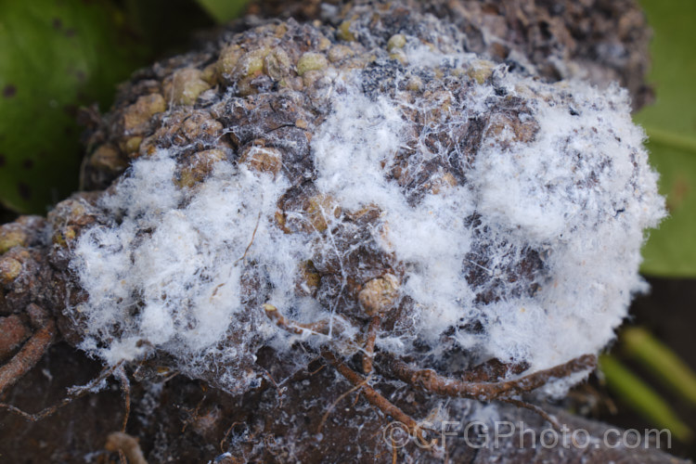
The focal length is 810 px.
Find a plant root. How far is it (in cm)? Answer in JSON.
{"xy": [476, 387], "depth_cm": 10.1}
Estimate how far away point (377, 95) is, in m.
0.113
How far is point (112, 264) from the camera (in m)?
0.104
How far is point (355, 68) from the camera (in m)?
0.116
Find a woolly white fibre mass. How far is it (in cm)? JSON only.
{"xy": [425, 232], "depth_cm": 10.5}
